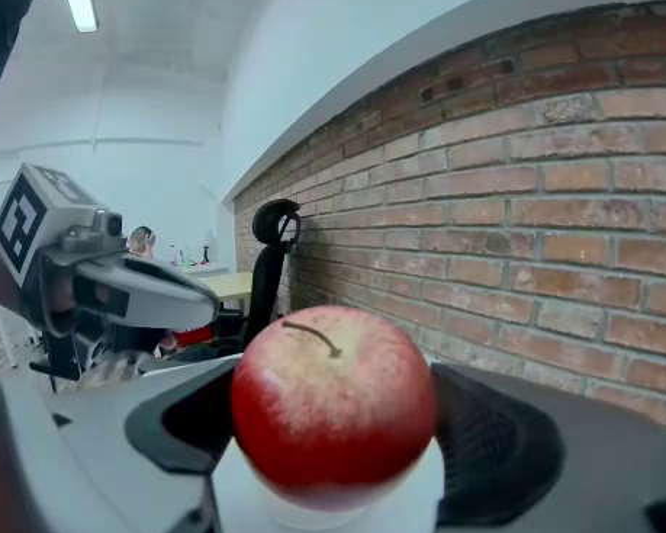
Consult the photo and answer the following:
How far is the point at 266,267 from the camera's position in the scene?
63.8 centimetres

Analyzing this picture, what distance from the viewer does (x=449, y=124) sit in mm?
387

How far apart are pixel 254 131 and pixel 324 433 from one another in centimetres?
129.2

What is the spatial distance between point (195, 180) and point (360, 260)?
217.7 cm

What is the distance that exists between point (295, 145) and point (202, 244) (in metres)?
1.644

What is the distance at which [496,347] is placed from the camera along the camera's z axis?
1.159 feet

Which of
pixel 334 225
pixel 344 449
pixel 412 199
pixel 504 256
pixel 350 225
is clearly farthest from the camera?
pixel 334 225

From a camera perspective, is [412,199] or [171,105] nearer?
[412,199]

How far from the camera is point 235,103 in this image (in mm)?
1445

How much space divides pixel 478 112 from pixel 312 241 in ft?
2.310

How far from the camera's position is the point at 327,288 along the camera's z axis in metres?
0.832

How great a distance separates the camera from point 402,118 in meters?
0.481

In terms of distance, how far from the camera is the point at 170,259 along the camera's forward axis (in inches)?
74.79

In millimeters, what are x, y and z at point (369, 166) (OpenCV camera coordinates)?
(104, -292, 598)

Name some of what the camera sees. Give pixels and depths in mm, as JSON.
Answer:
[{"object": "apple", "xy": [333, 398], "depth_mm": 61}]

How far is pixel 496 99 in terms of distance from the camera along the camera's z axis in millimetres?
294

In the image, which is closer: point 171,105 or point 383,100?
point 383,100

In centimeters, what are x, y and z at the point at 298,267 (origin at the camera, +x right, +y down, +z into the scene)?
(-16.3, 0.7, 101.9)
